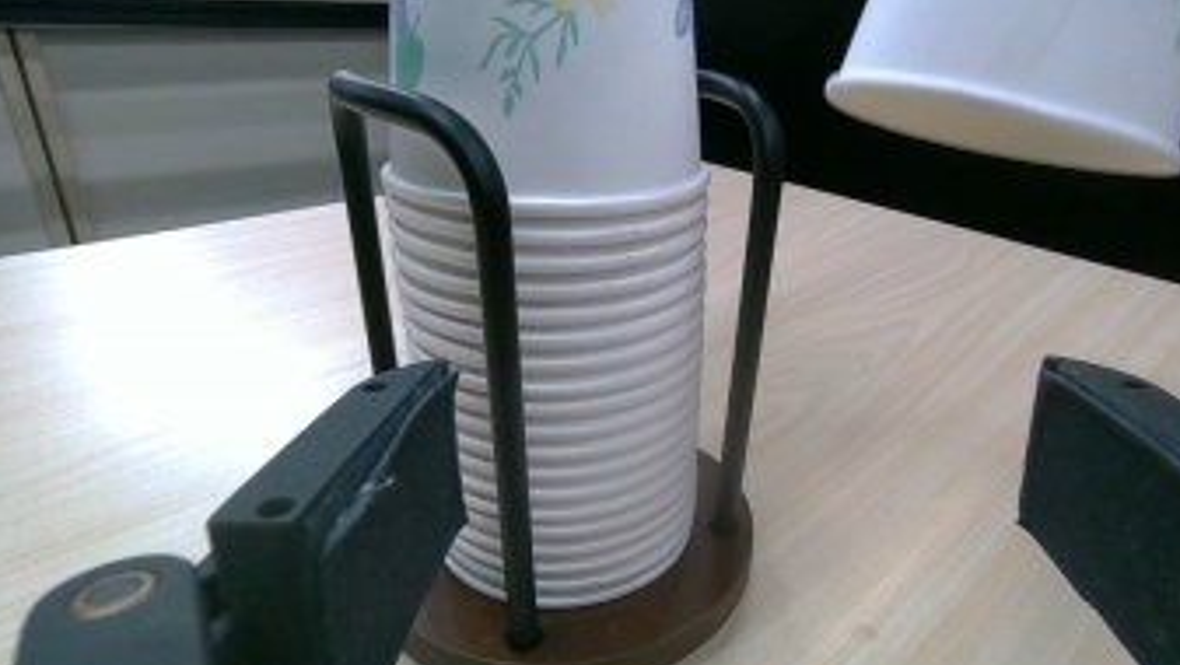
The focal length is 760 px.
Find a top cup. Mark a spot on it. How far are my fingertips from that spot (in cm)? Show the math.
Where the fingertips would meet: pixel (734, 404), depth ≈ 11.4 cm
Top cup: pixel (540, 22), depth ≈ 13.2 cm
Forward = object depth - fingertip depth = 13.2 - 11.4 = 1.8 cm
Right of the fingertips ≈ -3.2 cm
Down from the fingertips ≈ -6.5 cm
Total distance = √(forward² + right² + down²) = √(1.8² + (-3.2)² + (-6.5)²) = 7.5 cm
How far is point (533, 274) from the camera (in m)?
0.15
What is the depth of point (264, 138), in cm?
147.6
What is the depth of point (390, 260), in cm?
42.0
